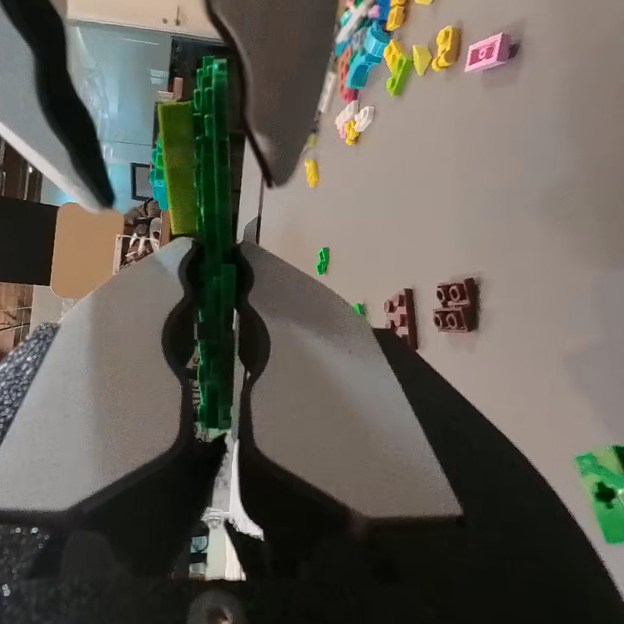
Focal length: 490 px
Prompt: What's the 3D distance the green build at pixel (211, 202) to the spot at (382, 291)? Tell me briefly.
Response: 132 millimeters or so.

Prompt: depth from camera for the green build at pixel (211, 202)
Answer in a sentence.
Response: The green build at pixel (211, 202) sits about 106 millimeters away.

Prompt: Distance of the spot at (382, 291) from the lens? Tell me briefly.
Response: Maybe 227 millimeters.

